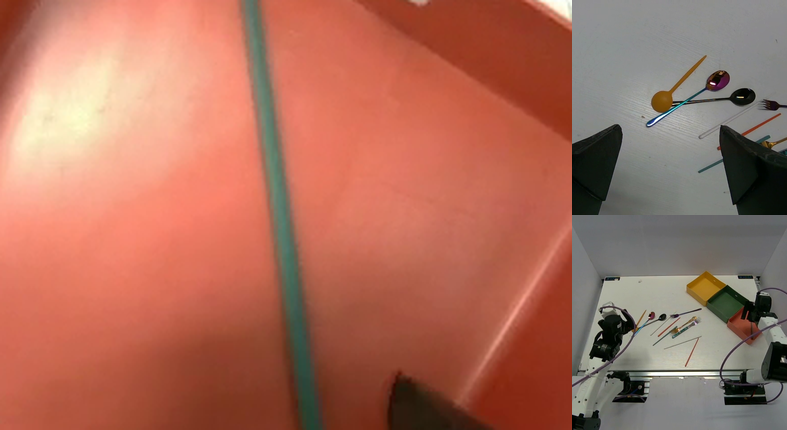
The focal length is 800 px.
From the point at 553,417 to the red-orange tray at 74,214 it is 14.5 centimetres.
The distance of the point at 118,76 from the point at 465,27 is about 9.7 centimetres.
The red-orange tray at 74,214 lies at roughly 23.4 centimetres from the camera.
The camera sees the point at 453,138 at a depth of 24.9 centimetres.
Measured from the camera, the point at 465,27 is 21.7 centimetres away.
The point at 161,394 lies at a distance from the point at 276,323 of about 4.2 centimetres.
